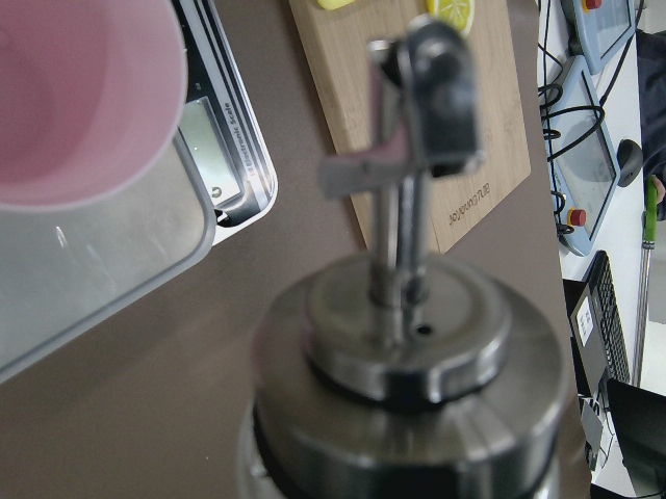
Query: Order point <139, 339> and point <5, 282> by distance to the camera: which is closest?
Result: Point <5, 282>.
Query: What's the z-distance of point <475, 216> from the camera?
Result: 44.3 centimetres.
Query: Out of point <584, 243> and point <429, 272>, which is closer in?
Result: Point <429, 272>.
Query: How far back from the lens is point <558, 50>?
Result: 76.8 centimetres.
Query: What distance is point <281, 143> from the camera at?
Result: 30.6 centimetres.
